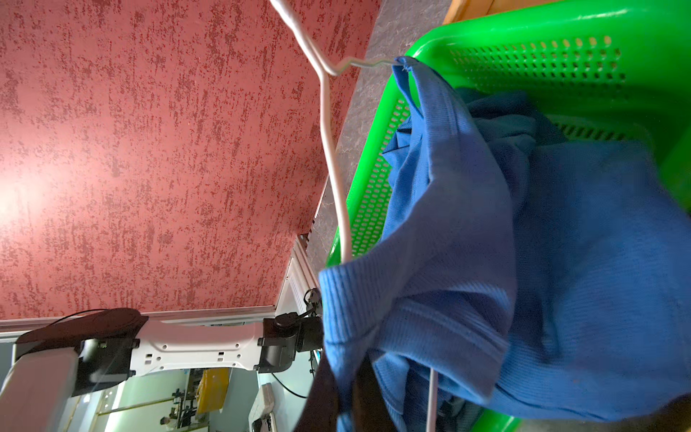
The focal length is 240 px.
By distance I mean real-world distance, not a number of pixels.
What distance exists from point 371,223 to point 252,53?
452 millimetres

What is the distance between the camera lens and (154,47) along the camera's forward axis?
466 mm

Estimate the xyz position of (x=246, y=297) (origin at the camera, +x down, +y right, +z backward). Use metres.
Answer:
(0.271, -0.320, -0.819)

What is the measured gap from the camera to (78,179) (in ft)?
1.661

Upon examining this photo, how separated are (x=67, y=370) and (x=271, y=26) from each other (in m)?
0.639

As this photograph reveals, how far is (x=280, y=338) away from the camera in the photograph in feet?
1.443

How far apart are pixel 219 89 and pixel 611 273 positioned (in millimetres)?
649

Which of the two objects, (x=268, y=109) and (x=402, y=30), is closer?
(x=402, y=30)

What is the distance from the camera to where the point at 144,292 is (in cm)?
67.0

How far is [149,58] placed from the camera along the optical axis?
0.470m

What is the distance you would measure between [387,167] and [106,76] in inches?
21.79

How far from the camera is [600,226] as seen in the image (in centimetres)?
15.3

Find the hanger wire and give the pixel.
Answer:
[432,396]

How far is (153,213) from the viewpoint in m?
0.591

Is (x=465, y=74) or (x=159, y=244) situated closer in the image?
(x=465, y=74)

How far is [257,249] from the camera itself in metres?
0.754

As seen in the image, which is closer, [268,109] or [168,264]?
[268,109]

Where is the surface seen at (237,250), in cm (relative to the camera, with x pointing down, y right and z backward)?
(10.9, -31.1, -72.7)
